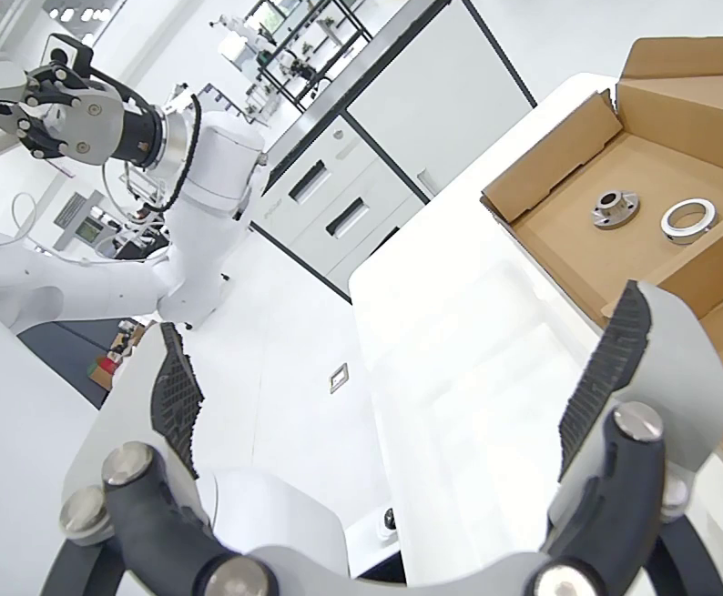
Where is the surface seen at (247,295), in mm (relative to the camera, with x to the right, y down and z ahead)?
(-1068, -14, 4096)

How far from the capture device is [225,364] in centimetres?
348.2

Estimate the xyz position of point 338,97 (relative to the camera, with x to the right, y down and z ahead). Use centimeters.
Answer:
(-6.4, -45.7, 101.5)

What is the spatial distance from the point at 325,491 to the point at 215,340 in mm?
2634

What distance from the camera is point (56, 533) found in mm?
371

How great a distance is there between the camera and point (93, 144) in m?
0.440

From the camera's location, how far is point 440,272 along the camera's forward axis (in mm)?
694

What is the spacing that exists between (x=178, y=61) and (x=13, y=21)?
1.700 metres

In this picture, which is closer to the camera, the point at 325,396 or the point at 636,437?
the point at 636,437

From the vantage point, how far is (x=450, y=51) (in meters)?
0.969

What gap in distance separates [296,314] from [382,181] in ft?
6.518

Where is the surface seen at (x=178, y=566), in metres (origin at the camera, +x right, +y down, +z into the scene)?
(-0.026, 0.038, 0.063)

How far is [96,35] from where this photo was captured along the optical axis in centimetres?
530.8

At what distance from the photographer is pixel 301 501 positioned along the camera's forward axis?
55.0cm

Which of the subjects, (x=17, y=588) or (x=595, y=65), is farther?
(x=595, y=65)

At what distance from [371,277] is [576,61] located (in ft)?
6.780

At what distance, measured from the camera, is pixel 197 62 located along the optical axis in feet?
17.883

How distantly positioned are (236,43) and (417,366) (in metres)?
5.878

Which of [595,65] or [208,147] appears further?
[595,65]

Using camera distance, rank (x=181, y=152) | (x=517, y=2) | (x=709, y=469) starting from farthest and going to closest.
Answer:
(x=517, y=2)
(x=181, y=152)
(x=709, y=469)

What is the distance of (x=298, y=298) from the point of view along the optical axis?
3112mm

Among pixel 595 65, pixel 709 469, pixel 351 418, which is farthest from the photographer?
pixel 595 65

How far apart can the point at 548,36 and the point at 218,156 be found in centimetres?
285.1
